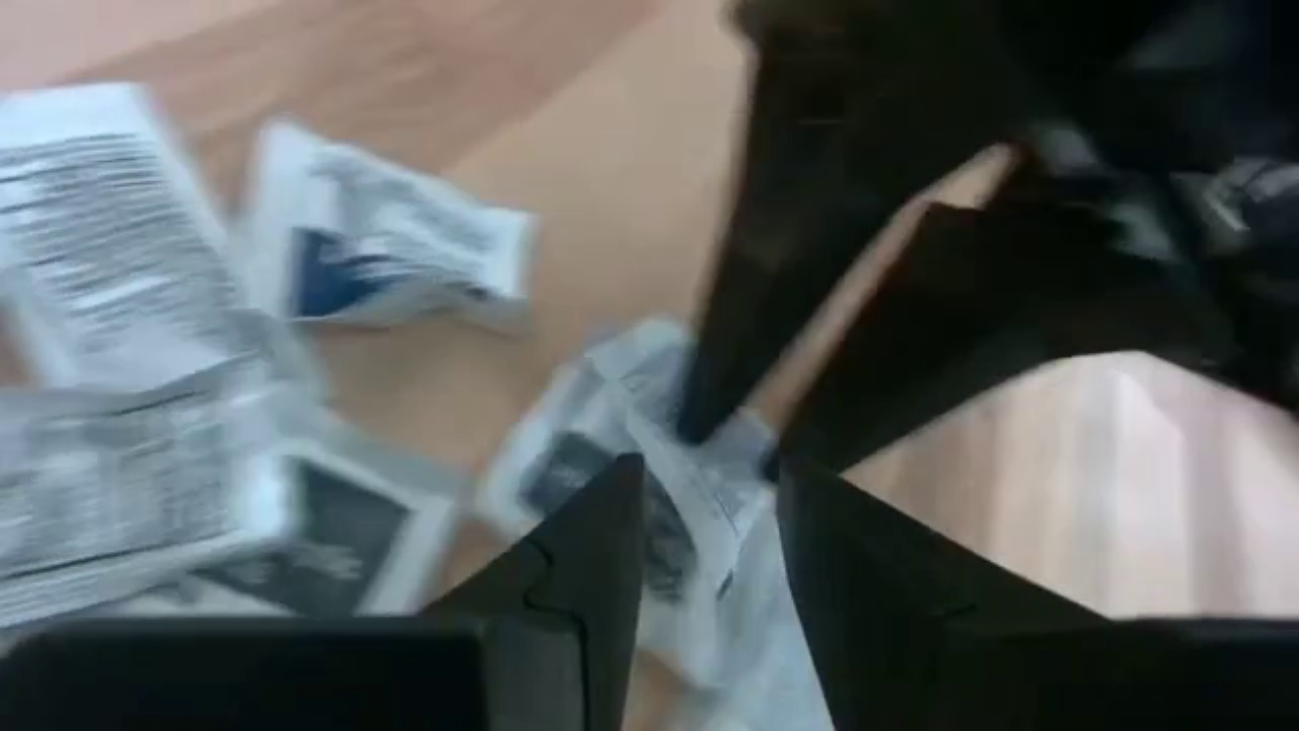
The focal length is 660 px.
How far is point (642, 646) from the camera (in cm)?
11.6
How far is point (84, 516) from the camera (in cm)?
8.1
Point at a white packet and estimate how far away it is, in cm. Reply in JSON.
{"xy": [376, 246], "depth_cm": 11.4}
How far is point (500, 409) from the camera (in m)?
0.121
